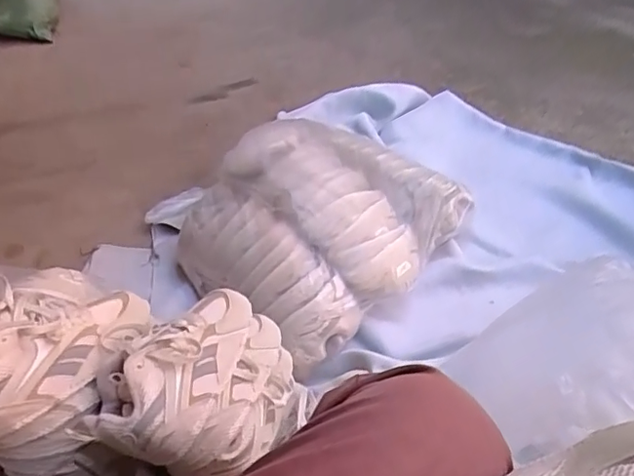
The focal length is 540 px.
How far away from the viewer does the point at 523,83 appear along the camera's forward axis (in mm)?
1473

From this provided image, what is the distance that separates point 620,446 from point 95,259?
1.014 meters

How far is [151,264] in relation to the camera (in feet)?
3.500

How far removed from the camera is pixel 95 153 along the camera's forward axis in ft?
4.514

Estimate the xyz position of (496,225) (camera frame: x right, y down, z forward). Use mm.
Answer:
(356, -24, 1075)

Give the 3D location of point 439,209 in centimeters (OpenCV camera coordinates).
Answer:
(21.1, -5.0, 93.8)

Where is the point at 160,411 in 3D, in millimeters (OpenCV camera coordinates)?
(-149, 165, 519)

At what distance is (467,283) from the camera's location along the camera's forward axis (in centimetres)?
94.7

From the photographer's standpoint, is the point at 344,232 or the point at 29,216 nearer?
the point at 344,232

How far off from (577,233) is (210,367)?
794 millimetres

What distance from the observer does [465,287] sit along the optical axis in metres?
0.948

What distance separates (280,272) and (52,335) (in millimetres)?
355

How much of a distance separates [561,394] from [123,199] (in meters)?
1.089

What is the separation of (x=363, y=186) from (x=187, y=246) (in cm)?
34.2

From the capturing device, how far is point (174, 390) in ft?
1.745

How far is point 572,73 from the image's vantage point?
1.466 metres

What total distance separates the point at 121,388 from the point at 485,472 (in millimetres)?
407

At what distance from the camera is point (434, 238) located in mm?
929

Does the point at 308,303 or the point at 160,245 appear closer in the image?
the point at 308,303

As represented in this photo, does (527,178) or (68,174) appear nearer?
(527,178)

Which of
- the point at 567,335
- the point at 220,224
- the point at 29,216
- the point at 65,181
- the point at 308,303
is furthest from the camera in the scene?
the point at 65,181

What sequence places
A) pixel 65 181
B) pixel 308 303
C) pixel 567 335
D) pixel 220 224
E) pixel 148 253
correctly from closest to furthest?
1. pixel 567 335
2. pixel 308 303
3. pixel 220 224
4. pixel 148 253
5. pixel 65 181

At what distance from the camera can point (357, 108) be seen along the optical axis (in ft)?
4.264
